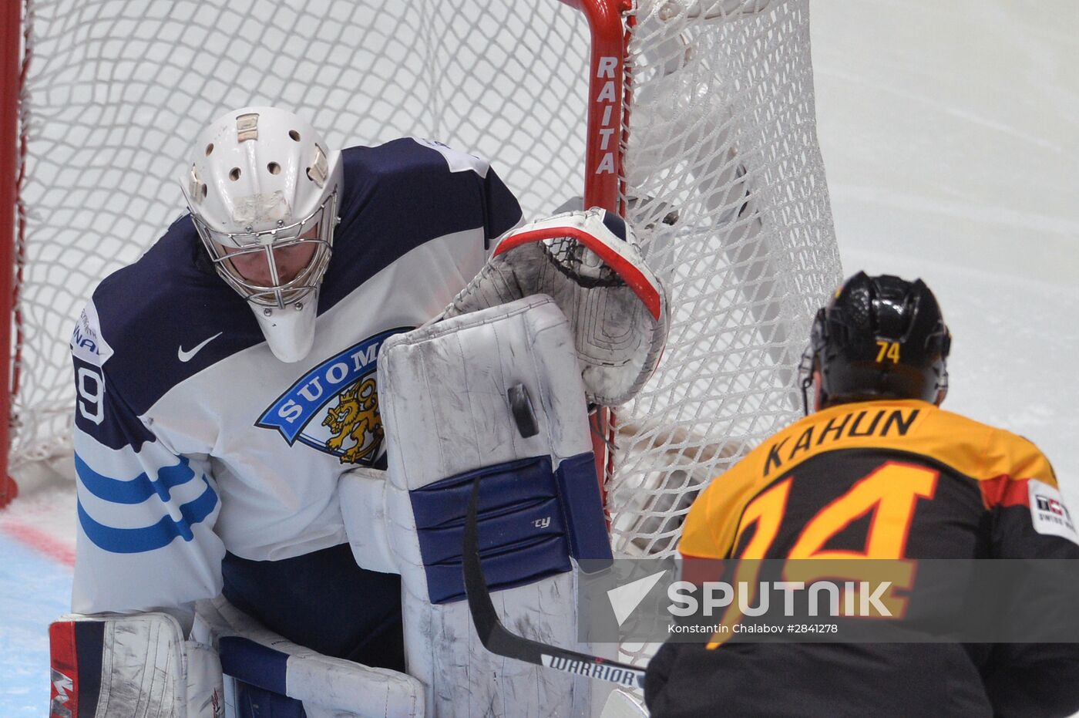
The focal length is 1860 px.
Input: Q: distance between the black hockey helmet seen at column 878, row 343 and the white and blue goalie jersey seen at column 246, row 407?
Output: 0.97 metres
Input: Planning a pinch grasp: is the white goalie mask narrower than the 0.44 metres finger gap? Write 1 for yes and 0 for no.
Output: 1
Input: How far away from the viewer does the white goalie mask sit?
Output: 2.57 metres
Input: Can you estimate how long the white and blue goalie jersey seen at column 246, row 407 is?
Output: 0.89 metres
Input: Given the goalie catching glove and the black hockey helmet, return the one closer to the camera.
Output: the black hockey helmet
Input: Determine the length of the white goalie mask.
Output: 0.36 metres
